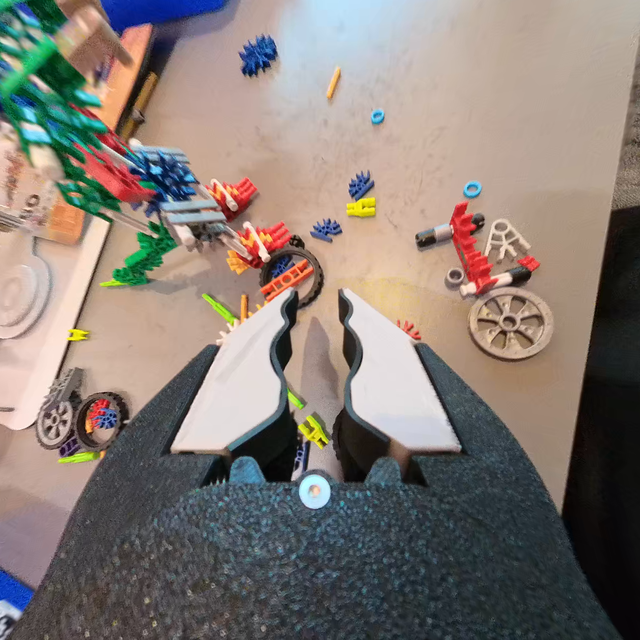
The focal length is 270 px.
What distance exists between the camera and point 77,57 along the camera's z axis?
0.08 metres

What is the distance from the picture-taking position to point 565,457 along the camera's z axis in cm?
13.0

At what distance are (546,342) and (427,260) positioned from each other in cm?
7.5

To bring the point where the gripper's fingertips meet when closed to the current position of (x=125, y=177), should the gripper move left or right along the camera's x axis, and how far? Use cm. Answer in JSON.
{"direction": "left", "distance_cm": 8.8}

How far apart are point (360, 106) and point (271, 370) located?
0.22 meters

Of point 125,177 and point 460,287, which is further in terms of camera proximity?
point 460,287

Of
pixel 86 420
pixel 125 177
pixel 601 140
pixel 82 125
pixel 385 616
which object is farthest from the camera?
pixel 86 420

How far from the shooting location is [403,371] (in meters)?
0.08

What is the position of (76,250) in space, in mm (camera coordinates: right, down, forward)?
(-237, -68, 261)

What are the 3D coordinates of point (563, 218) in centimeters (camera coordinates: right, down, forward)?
(13.7, -5.7, 15.2)

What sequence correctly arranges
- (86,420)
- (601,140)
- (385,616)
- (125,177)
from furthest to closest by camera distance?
(86,420)
(601,140)
(125,177)
(385,616)

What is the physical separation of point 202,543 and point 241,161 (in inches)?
10.07

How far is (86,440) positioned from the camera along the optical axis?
208 mm

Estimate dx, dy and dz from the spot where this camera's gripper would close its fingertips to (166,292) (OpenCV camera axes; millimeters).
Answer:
(-128, -7, 72)

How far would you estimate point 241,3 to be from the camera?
26.9 centimetres

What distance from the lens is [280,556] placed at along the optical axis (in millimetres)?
43

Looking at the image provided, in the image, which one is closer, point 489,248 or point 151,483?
point 151,483

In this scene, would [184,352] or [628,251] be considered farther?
[184,352]

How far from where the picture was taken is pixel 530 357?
0.14 meters

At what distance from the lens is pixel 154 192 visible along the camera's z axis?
0.13 m

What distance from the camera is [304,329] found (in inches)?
7.19

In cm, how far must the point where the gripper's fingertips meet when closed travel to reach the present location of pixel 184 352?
12.5

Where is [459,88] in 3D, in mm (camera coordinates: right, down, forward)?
(96, -159, 184)

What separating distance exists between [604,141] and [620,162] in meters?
0.01

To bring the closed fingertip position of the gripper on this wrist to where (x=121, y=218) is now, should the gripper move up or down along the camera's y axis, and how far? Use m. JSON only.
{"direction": "up", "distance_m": 0.041}

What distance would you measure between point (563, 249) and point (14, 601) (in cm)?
42.2

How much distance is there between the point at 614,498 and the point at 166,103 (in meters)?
0.44
